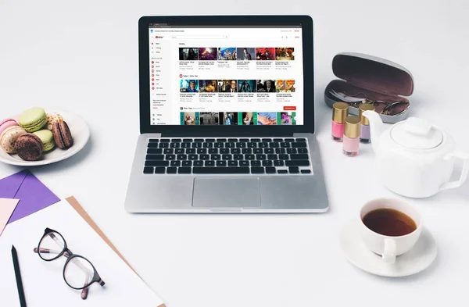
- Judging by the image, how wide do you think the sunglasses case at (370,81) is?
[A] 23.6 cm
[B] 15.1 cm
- [B]
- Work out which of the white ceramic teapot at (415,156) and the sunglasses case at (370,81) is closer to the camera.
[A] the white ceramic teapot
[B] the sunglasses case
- [A]
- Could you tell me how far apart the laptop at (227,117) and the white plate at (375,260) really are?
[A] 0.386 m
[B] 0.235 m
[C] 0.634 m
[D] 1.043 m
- [A]
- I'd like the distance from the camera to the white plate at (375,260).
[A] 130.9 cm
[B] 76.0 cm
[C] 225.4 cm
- [A]
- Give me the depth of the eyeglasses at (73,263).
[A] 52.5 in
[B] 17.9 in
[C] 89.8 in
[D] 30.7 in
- [A]
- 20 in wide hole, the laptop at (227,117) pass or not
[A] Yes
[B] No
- [A]
